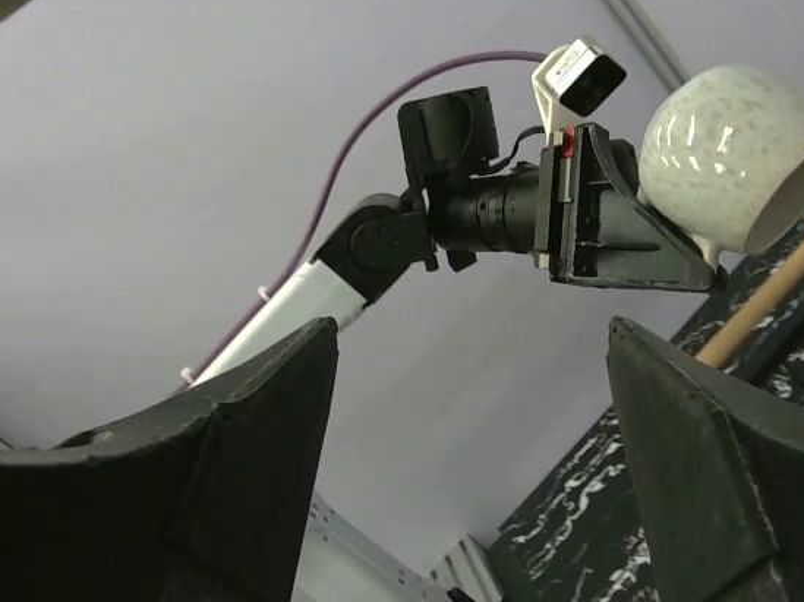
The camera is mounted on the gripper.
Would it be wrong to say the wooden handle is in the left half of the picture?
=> Yes.
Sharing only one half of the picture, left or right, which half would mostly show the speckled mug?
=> Right.
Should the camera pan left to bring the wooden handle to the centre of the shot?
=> No.
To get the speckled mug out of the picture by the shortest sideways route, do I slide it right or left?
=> Right.
